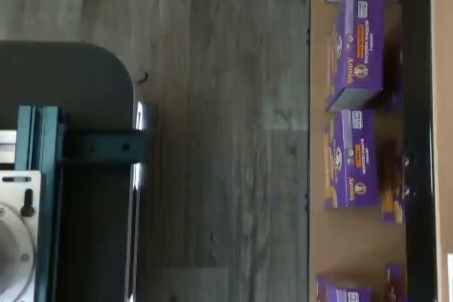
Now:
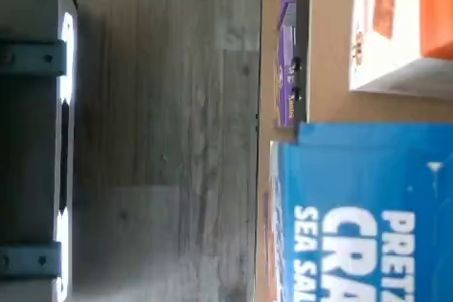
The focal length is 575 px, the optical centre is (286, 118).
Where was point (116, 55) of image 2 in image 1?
[168, 137]
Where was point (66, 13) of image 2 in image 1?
[138, 102]
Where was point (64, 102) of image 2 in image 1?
[134, 189]
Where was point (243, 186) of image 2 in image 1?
[293, 267]
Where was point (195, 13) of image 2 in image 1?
[244, 96]
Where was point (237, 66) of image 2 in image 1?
[284, 146]
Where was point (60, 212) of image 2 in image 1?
[128, 301]
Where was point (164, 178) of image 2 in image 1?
[213, 260]
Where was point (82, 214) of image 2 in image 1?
hidden
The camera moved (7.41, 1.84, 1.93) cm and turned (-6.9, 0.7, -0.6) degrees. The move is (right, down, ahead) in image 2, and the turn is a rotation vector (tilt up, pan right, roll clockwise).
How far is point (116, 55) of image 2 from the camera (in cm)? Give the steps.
In image 1: (168, 137)
Lens distortion: small
With the camera's turn undone = (168, 137) rotated by (6.9, -0.7, 0.6) degrees = (160, 66)
Shift in x = 160 − 116 = 44 px
Pixels from centre = 160 − 286 = -126 px
Depth = (focal length × move right − pixels from centre × move ahead) / shift = (575 × 7.41 − (-126) × 1.93) / 44 = (4260.75 − (-243.18)) / 44 = 4503.93 / 44 = 102.4 cm
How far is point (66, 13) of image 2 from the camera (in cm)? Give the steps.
In image 1: (138, 102)
Lens distortion: small
With the camera's turn undone = (138, 102) rotated by (6.9, -0.7, 0.6) degrees = (129, 30)
Shift in x = 129 − 66 = 63 px
Pixels from centre = 129 − 286 = -157 px
Depth = (focal length × move right − pixels from centre × move ahead) / shift = (575 × 7.41 − (-157) × 1.93) / 63 = (4260.75 − (-303.01)) / 63 = 4563.76 / 63 = 72.4 cm
